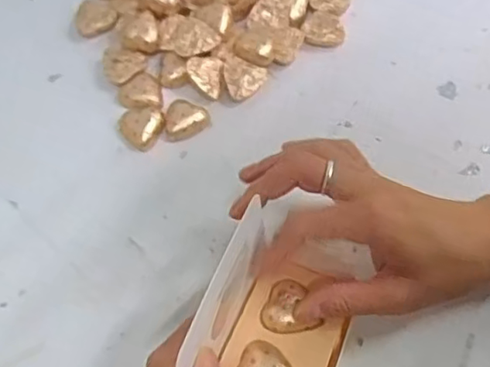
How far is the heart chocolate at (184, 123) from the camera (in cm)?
44.2
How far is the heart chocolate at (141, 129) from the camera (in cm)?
43.7
